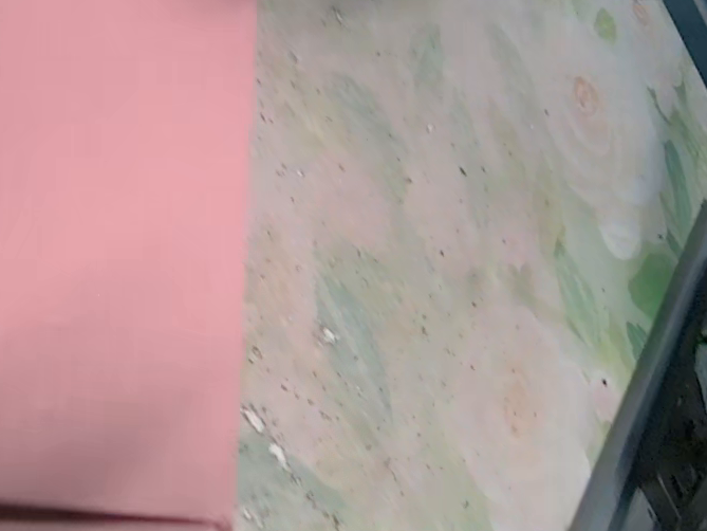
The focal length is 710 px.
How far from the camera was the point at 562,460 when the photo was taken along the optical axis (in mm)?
314

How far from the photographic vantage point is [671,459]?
361mm

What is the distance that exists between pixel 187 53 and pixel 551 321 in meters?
0.22

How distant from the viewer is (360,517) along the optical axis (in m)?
0.23

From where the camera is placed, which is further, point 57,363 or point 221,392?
point 221,392

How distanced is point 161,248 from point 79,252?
0.02m

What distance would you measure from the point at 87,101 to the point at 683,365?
350 mm

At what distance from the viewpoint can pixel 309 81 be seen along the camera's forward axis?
10.09 inches

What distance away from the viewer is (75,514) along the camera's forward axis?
11.9 centimetres

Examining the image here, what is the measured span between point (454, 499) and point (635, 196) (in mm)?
249

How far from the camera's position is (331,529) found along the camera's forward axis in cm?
21.5

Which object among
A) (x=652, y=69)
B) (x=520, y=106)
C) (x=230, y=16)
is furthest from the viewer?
(x=652, y=69)

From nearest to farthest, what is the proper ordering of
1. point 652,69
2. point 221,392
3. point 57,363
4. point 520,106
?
point 57,363, point 221,392, point 520,106, point 652,69

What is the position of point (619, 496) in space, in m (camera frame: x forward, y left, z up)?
(0.339, -0.111, -0.092)

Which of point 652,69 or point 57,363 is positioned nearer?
point 57,363

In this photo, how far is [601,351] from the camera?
1.187 feet

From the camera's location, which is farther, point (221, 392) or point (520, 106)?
point (520, 106)

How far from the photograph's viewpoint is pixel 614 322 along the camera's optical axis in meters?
0.38

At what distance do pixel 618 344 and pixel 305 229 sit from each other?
0.667ft

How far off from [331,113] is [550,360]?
0.14 m

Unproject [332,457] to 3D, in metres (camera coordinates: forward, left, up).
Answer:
(0.222, 0.009, -0.054)

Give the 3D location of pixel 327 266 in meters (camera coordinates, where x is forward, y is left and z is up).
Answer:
(0.240, 0.011, 0.000)

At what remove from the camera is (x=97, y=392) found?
126mm
